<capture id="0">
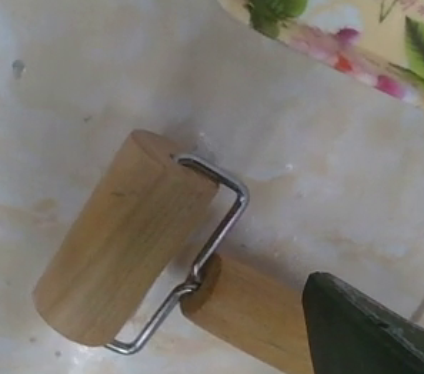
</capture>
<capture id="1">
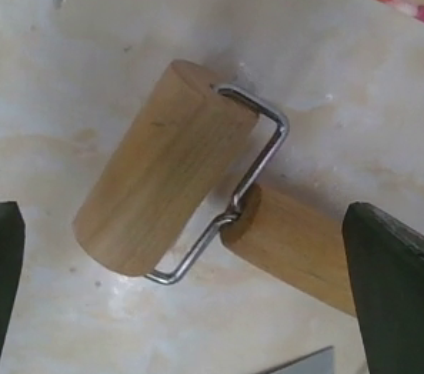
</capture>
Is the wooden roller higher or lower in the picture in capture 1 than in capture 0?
Higher
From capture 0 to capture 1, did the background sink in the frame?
No
